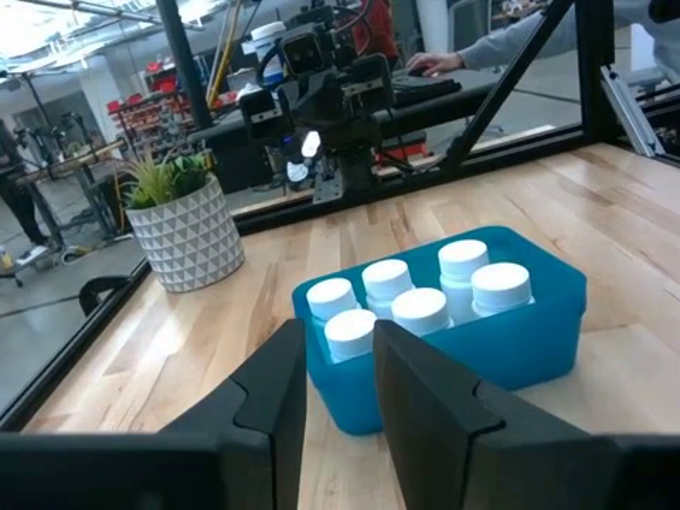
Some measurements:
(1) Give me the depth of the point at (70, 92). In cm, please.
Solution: 316.0 centimetres.
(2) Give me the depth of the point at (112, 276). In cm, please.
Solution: 57.0 centimetres.
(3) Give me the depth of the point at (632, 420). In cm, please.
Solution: 23.9 centimetres.
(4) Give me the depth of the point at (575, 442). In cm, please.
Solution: 4.3 centimetres.
